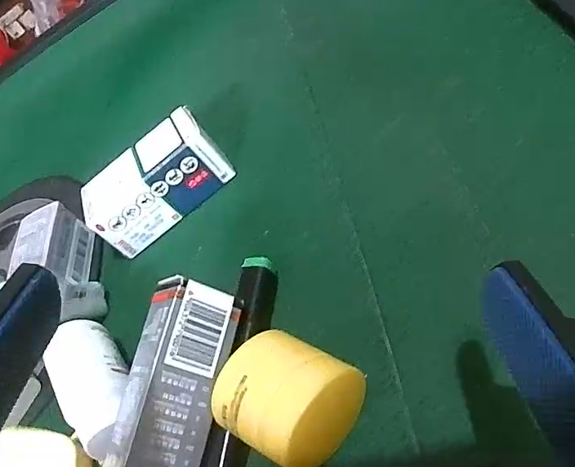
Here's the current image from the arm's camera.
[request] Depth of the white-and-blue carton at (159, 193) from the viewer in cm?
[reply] 24.6
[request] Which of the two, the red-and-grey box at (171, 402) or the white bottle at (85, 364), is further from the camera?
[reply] white bottle
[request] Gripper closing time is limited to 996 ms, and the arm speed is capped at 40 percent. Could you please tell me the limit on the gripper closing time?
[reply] 996 ms
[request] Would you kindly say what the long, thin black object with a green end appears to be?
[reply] It appears to be a marker or pen.
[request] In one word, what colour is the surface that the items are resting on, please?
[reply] Green
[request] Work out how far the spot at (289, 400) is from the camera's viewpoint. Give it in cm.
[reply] 13.9
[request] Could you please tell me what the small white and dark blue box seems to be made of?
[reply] It seems to be made of thin cardboard.
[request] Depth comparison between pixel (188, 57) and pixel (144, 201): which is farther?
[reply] pixel (188, 57)
